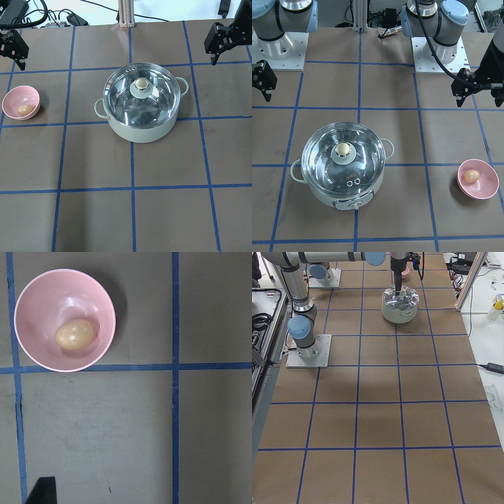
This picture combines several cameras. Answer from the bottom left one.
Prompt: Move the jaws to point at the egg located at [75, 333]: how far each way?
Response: 84 mm left / 74 mm up.

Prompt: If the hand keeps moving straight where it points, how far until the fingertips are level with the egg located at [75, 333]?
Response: 299 mm.

